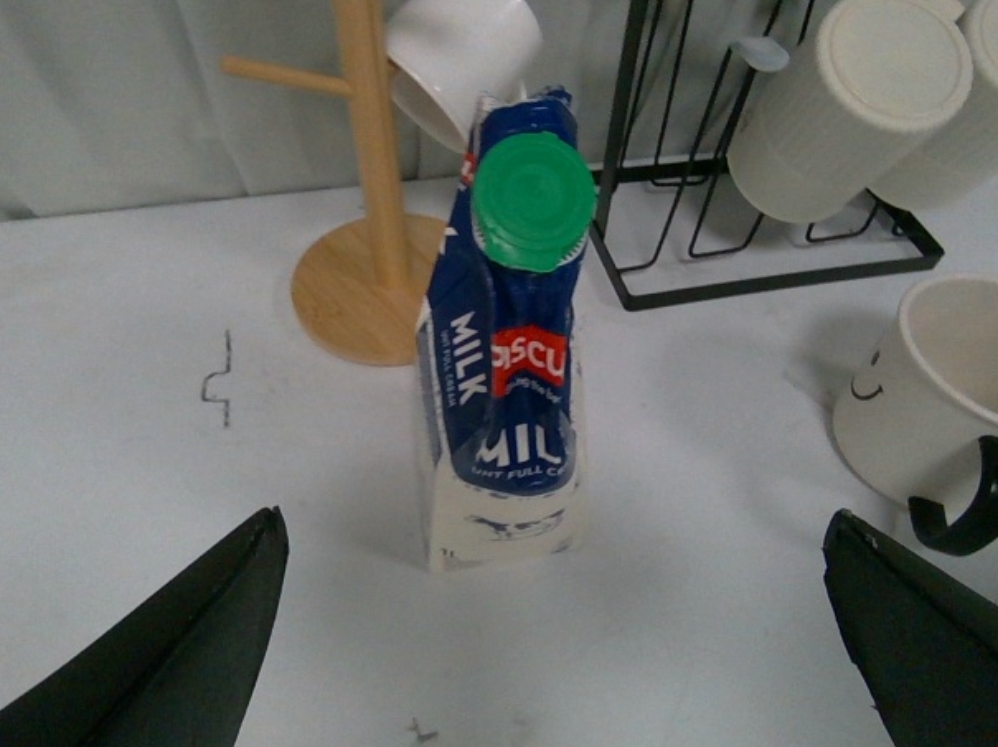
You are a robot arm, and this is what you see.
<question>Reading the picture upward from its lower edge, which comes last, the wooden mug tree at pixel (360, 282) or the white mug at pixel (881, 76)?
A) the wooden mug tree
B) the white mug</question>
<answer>B</answer>
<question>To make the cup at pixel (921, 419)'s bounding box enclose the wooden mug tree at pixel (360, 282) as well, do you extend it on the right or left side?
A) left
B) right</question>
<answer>A</answer>
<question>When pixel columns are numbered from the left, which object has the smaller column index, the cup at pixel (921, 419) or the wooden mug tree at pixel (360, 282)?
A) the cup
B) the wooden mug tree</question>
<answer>B</answer>
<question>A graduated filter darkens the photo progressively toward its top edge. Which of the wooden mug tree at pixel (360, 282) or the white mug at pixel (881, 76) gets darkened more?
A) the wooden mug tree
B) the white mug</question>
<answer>B</answer>
